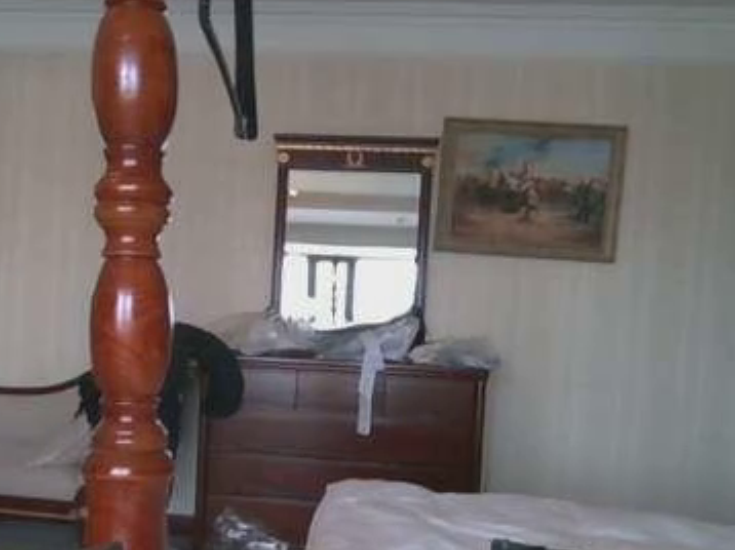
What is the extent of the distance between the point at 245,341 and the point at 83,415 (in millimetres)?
737

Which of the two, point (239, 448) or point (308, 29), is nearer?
point (239, 448)

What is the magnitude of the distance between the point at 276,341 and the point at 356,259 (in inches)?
25.27

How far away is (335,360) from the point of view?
331.8cm

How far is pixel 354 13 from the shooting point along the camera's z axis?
394.3 cm

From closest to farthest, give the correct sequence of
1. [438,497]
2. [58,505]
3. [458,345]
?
[438,497] → [58,505] → [458,345]

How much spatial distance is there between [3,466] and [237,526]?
38.52 inches

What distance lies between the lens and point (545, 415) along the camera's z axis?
3.804m

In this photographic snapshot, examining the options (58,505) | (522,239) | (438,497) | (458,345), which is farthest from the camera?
(522,239)

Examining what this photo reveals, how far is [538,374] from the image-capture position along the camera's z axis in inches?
150.42

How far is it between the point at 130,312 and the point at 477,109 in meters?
3.362

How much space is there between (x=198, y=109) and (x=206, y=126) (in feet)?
0.292

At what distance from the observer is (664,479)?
3.788 m

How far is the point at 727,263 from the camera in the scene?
3.877 meters

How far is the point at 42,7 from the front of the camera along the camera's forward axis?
12.899 ft

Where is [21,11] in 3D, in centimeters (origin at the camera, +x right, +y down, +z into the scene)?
(-169.0, -129.0, 393.4)

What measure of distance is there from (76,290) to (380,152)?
1.583 m

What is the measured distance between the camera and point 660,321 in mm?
3851

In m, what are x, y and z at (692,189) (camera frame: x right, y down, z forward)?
(1.446, -0.368, 3.904)

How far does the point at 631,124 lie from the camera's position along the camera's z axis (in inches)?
154.60

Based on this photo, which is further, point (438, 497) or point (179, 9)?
point (179, 9)

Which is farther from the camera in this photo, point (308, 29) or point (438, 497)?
point (308, 29)

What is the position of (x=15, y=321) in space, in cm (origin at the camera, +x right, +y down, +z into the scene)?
(-172.3, 21.8, 379.5)
